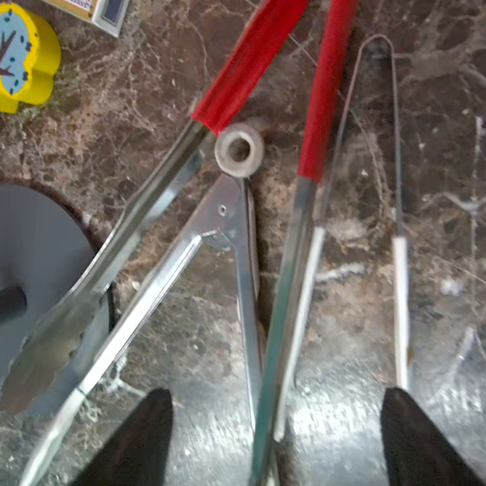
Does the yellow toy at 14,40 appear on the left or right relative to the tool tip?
left

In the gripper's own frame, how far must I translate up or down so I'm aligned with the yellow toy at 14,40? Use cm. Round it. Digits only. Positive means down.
-8

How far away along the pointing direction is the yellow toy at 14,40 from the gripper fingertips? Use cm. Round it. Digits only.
14

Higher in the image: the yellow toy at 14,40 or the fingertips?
the yellow toy at 14,40

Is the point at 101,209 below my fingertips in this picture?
no

